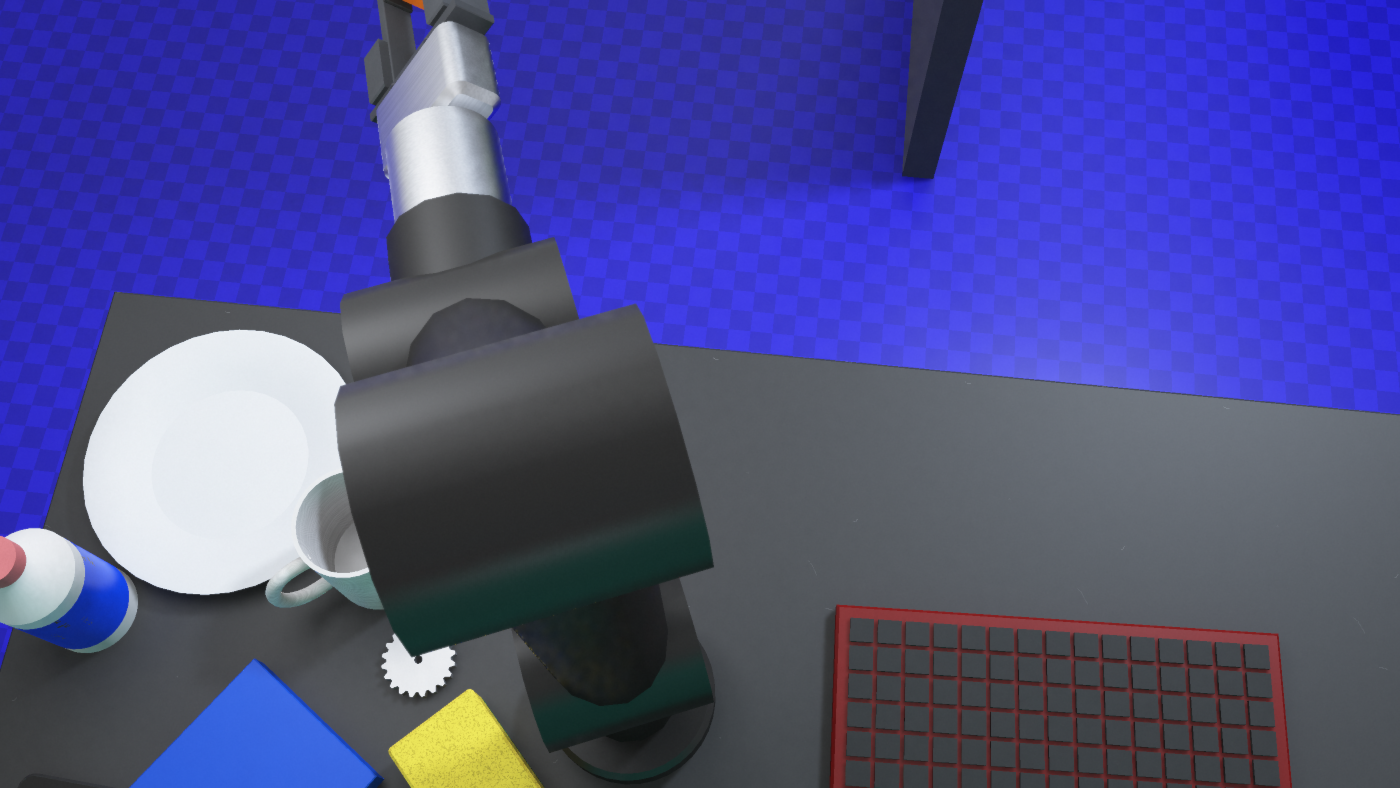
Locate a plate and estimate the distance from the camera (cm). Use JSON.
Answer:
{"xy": [211, 459], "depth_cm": 97.1}

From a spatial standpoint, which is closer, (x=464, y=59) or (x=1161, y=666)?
(x=464, y=59)

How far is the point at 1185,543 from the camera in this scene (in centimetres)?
93.8

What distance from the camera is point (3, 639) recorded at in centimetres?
167.2

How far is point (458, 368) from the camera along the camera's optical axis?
1.281 feet

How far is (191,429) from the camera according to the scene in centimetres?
98.0

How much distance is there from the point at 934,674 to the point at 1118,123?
1263mm

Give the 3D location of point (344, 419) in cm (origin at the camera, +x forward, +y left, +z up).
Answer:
(38.1, 10.3, -0.7)

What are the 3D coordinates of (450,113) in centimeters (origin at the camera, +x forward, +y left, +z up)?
(62.9, 11.9, 13.4)

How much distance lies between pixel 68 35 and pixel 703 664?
5.780 feet

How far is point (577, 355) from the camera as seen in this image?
0.387m

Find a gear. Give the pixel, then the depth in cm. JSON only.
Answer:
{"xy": [416, 673], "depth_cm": 90.7}

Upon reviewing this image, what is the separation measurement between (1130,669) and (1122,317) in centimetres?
99.9

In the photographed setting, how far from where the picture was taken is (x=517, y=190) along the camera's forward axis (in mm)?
1896

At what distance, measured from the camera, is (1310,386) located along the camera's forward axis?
5.783 ft

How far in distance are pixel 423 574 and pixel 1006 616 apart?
61.9cm

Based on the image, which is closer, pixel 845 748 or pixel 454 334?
pixel 454 334

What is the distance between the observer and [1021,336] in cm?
179.7

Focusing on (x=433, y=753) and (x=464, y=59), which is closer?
(x=464, y=59)
